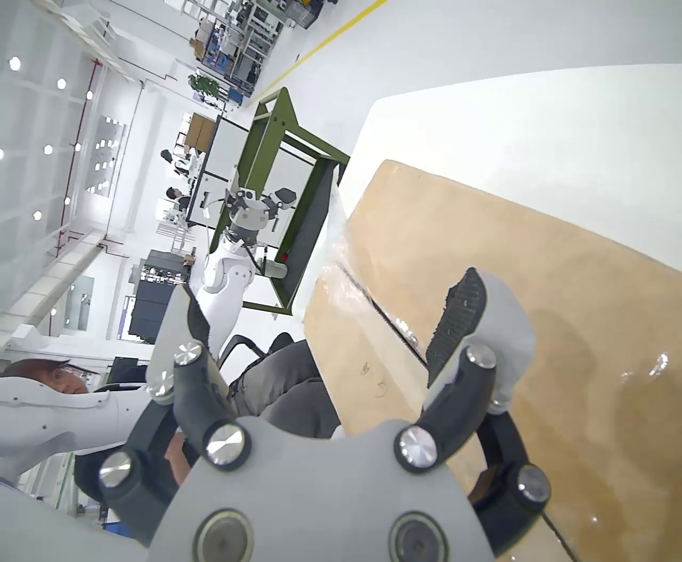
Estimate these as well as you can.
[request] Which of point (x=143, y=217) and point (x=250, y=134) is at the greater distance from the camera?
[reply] point (x=143, y=217)
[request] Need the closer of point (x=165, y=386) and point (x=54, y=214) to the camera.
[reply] point (x=165, y=386)
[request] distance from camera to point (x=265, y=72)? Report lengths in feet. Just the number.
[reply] 16.6
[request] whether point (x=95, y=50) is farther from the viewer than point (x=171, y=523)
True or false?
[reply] True
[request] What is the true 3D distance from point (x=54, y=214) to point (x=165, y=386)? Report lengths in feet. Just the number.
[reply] 23.8
